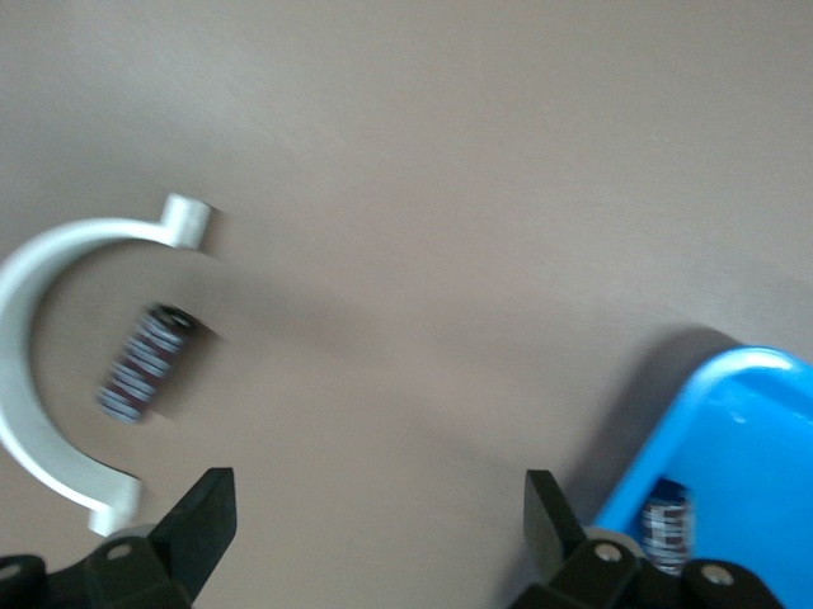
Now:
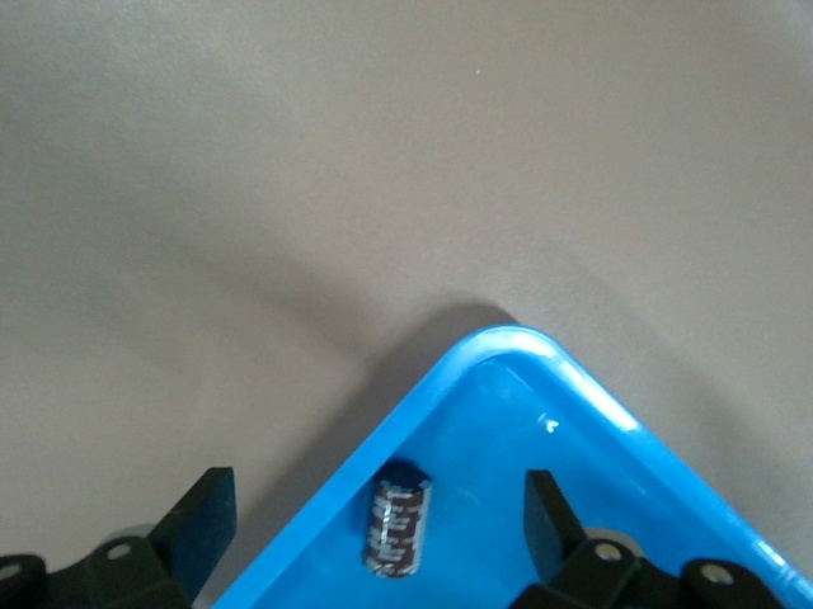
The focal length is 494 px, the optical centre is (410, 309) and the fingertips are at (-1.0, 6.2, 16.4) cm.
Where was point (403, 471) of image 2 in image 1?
[663, 486]
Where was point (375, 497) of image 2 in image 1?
[646, 512]
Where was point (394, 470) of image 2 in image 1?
[655, 486]
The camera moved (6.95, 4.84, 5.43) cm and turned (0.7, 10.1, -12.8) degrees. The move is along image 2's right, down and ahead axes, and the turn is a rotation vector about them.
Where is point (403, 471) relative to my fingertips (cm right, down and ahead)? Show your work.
In image 1: (663, 486)
Lens distortion: small
With the camera's turn undone = (663, 486) rotated by (-0.7, -10.1, 12.8) degrees = (521, 521)
Parallax in x = 521 - 403 = 118 px
Pixels from centre = 521 - 410 = 111 px
Depth = (focal length * move right - pixels from centre * move ahead) / parallax = (494 * 6.95 - 111 * 5.43) / 118 = (3433.3 - 602.73) / 118 = 2830.57 / 118 = 24.0 cm
Right of the camera = (x - centre x) * depth / focal length = (403 - 410) * 24.0 / 494 = -0.3 cm
Down from the camera = (y - centre y) * depth / focal length = (471 - 309) * 24.0 / 494 = 7.9 cm
Offset = (right, down, depth) - fingertips = (-0.3, 7.9, 24.0) - (-1.0, 6.2, 16.4) = (0.7, 1.7, 7.6) cm
Between the fingers? no
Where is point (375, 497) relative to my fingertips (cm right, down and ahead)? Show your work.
In image 1: (646, 512)
Lens distortion: small
With the camera's turn undone = (646, 512) rotated by (-0.7, -10.1, 12.8) degrees = (501, 543)
Parallax in x = 501 - 375 = 126 px
Pixels from centre = 501 - 410 = 91 px
Depth = (focal length * move right - pixels from centre * move ahead) / parallax = (494 * 6.95 - 91 * 5.43) / 126 = (3433.3 - 494.13) / 126 = 2939.17 / 126 = 23.3 cm
Right of the camera = (x - centre x) * depth / focal length = (375 - 410) * 23.3 / 494 = -1.7 cm
Down from the camera = (y - centre y) * depth / focal length = (497 - 309) * 23.3 / 494 = 8.9 cm
Offset = (right, down, depth) - fingertips = (-1.7, 8.9, 23.3) - (-1.0, 6.2, 16.4) = (-0.7, 2.7, 6.9) cm
Between the fingers? no
